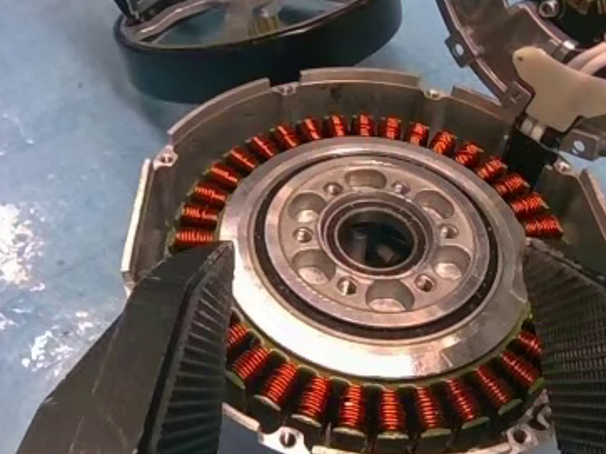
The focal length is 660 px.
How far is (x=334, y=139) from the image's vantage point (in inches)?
5.77

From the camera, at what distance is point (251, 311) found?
0.12 metres

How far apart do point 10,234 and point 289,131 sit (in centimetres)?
7.5

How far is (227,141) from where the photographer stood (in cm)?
14.9

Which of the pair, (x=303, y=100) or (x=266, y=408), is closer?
(x=266, y=408)

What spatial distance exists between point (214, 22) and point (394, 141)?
2.85 inches

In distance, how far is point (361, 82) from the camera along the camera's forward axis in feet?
0.51

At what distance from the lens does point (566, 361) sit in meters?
0.09

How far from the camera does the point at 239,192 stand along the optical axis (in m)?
0.14

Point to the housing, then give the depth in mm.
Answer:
(346, 404), 106 mm

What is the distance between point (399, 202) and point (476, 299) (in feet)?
0.09

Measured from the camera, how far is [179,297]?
3.20 inches

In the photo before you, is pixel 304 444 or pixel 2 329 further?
pixel 2 329

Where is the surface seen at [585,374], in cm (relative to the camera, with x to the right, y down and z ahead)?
(3.6, 1.9, 8.6)

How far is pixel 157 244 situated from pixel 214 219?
0.01 m

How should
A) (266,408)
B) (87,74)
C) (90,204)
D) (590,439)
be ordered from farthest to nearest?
1. (87,74)
2. (90,204)
3. (266,408)
4. (590,439)

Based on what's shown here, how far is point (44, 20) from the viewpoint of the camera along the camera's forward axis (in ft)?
0.74

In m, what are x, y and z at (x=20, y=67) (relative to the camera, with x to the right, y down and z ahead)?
(-0.090, -0.051, 0.207)
